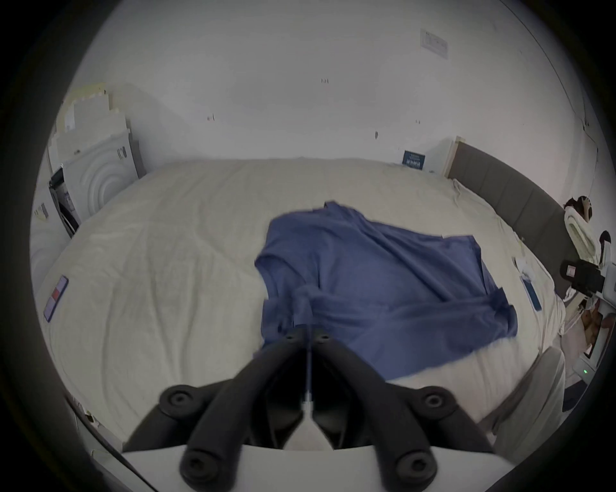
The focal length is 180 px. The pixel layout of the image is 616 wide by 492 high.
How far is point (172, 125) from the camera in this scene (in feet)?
2.479

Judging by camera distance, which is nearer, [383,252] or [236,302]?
[236,302]

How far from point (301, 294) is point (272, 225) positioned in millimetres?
186

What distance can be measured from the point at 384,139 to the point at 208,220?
1.069 metres

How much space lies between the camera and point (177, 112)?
0.710 m

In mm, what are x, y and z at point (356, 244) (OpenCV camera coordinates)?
(99, -4, 371)

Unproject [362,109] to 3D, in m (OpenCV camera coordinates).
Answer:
(0.307, -0.783, 0.817)

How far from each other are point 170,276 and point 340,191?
0.546 m

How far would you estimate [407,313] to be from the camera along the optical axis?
261mm

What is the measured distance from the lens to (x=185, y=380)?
0.164m

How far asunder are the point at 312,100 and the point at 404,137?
61.5cm

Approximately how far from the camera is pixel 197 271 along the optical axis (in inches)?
11.97

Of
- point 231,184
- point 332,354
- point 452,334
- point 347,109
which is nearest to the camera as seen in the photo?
point 332,354

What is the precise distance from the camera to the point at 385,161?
1032mm

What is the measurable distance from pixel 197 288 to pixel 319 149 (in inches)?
38.95

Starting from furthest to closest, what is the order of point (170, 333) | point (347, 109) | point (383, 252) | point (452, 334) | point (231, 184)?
point (347, 109) → point (231, 184) → point (383, 252) → point (452, 334) → point (170, 333)

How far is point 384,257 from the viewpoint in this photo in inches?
14.14

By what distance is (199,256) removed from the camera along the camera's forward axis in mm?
332

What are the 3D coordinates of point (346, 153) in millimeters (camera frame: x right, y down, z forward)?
(233, -569, 998)

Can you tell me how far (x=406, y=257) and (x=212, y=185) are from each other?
66.2 centimetres

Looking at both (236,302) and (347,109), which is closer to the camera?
(236,302)

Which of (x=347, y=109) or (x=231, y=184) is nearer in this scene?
(x=231, y=184)

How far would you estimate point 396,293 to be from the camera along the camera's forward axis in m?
0.298
